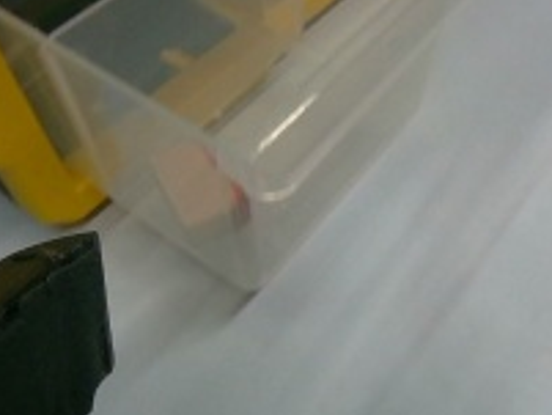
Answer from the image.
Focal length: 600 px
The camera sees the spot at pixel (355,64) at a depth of 0.158 m.
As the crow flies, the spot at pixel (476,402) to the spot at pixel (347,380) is 0.047 m.
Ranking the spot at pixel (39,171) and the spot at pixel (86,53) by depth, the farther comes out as the spot at pixel (39,171).
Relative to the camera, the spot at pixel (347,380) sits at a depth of 0.210 m.
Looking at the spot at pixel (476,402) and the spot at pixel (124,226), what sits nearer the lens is the spot at pixel (476,402).
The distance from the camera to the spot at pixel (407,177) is 0.261 m.
